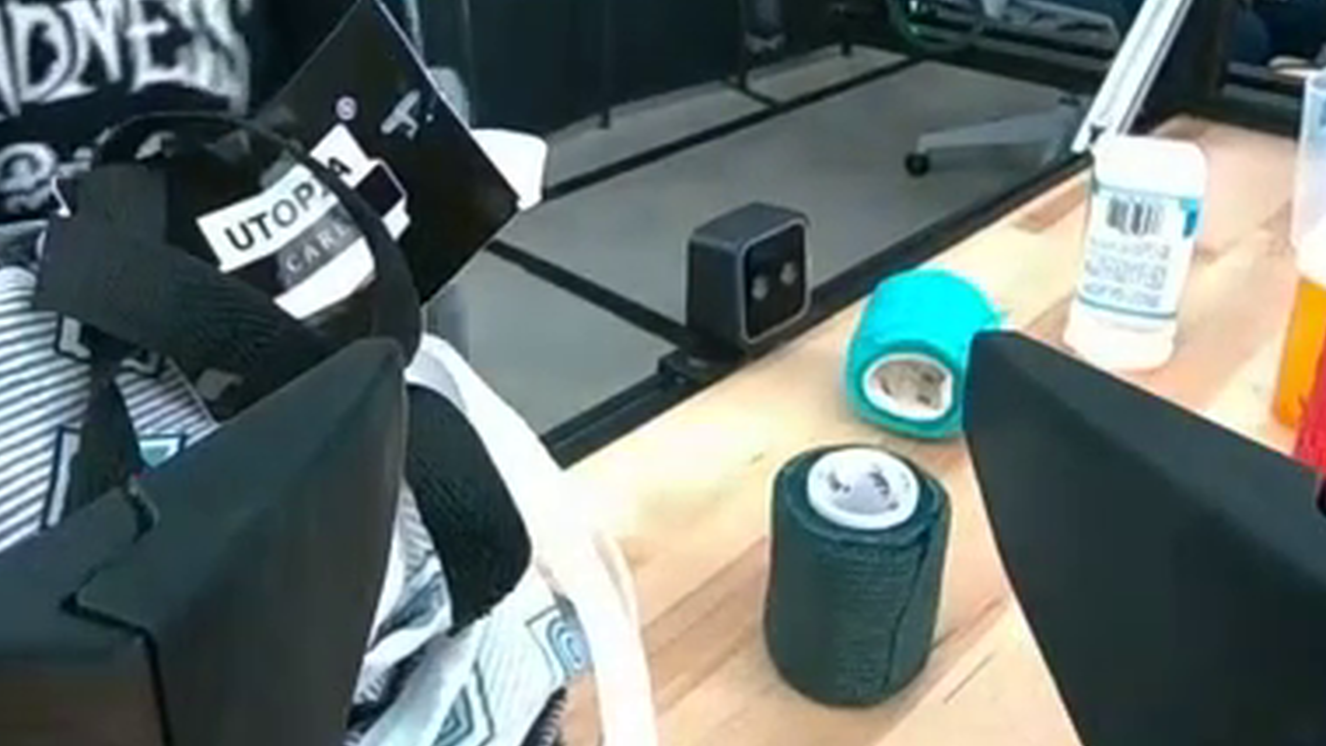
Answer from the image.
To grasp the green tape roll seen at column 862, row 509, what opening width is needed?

42 mm

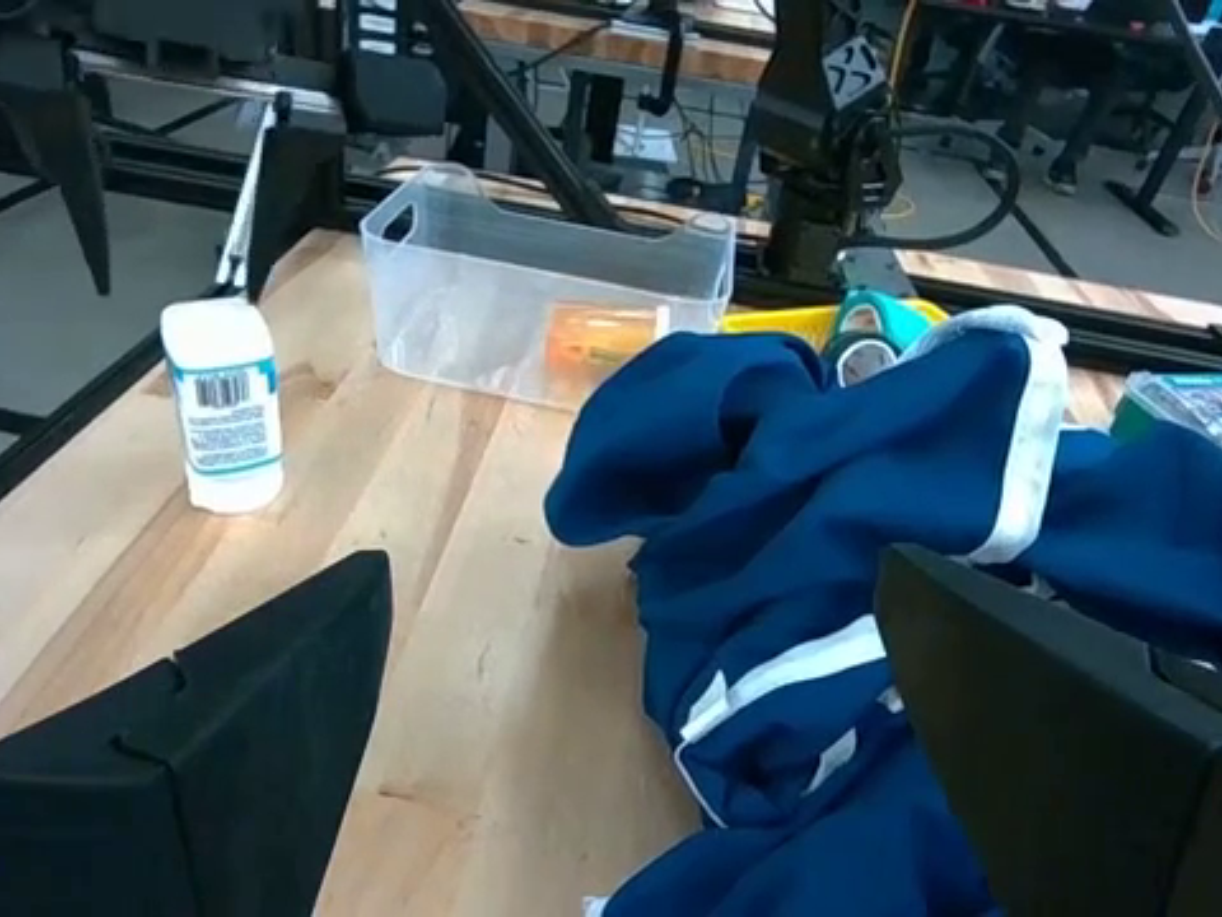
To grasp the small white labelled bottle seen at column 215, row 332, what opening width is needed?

37 mm

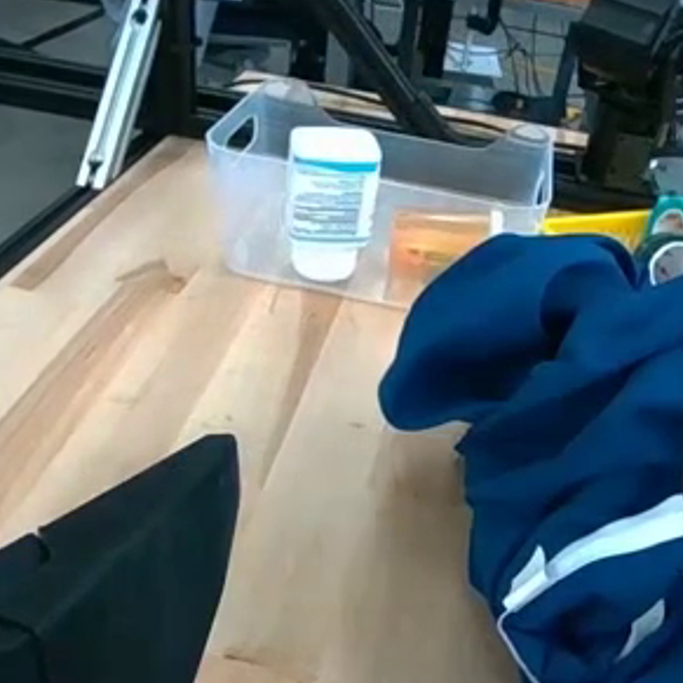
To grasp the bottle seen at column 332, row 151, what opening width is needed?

48 mm

